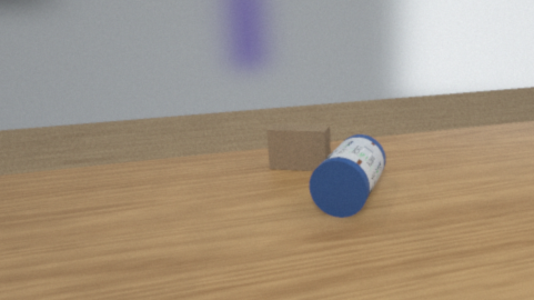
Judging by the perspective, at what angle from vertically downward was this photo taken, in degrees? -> 74°
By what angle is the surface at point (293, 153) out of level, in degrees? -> 90°
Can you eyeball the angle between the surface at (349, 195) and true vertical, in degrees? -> 0°
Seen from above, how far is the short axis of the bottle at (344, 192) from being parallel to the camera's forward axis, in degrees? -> 64°
